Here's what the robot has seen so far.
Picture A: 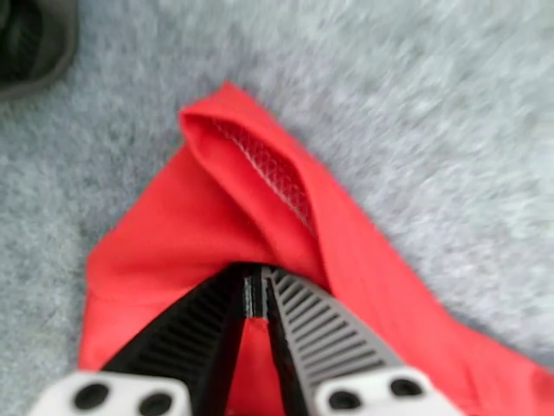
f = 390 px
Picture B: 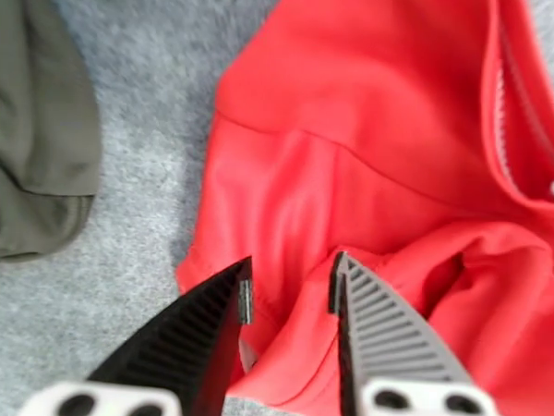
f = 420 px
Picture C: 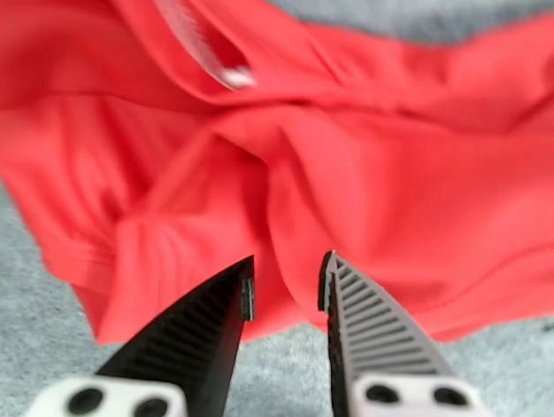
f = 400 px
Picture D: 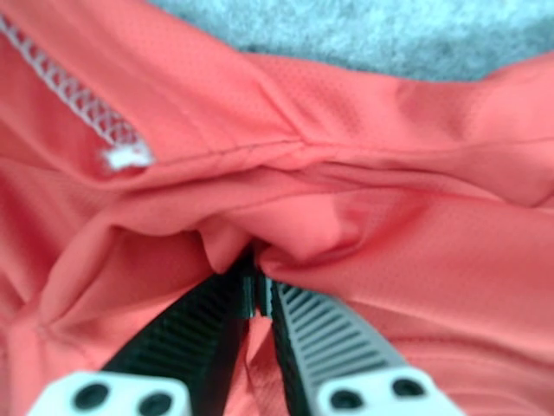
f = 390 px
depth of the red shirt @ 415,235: 11.8 cm.
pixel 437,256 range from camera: 12.0 cm.
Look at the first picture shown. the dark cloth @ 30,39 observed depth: 10.5 cm.
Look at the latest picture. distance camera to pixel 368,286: 11.6 cm.
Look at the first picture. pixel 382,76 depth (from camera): 11.0 cm.
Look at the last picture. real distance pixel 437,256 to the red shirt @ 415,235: 1.0 cm.
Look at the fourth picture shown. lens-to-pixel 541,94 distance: 10.3 cm.
